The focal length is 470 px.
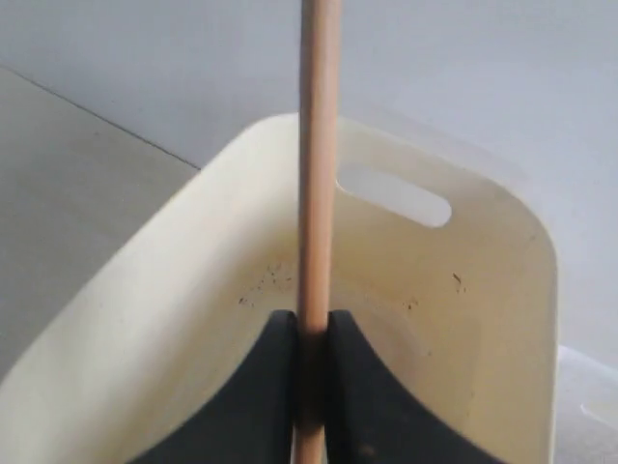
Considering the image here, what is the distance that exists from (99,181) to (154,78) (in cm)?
9.8

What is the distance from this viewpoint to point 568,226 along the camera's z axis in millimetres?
304

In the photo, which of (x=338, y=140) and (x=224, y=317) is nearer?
(x=338, y=140)

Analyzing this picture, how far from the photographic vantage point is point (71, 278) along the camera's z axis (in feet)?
1.121

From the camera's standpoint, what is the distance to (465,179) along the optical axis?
0.282m

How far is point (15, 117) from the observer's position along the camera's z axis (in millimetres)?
441

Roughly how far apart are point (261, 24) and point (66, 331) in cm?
22.7

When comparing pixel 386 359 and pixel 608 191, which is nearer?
pixel 608 191

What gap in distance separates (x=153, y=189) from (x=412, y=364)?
25.1 cm

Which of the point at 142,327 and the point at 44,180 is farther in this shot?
the point at 44,180

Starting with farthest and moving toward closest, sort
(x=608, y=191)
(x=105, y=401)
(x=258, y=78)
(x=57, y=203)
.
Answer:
(x=57, y=203), (x=258, y=78), (x=608, y=191), (x=105, y=401)

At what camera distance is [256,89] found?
1.167ft

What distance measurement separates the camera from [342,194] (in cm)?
32.7

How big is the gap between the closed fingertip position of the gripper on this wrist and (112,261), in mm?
112

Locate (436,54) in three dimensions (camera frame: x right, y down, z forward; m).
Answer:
(0.074, -0.090, 0.273)

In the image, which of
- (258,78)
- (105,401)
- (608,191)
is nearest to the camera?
(105,401)

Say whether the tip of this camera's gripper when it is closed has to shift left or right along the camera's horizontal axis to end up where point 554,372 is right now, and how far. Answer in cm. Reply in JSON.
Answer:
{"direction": "right", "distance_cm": 9.5}

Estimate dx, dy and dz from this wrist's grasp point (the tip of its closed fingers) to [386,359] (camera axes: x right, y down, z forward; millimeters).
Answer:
(54, 68, 213)

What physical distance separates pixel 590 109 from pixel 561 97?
0.016 m

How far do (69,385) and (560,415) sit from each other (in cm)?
28.1

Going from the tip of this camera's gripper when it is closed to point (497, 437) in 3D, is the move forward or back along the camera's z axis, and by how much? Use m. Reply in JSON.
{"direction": "forward", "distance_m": 0.081}

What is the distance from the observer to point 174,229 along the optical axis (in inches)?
9.11

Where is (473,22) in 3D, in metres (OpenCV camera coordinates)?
(0.088, -0.100, 0.253)

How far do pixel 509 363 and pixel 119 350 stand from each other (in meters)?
0.181

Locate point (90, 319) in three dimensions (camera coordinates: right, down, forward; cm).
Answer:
(-8.7, 4.3, 19.2)

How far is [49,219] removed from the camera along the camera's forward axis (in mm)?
371

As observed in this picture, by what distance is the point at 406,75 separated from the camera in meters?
0.290
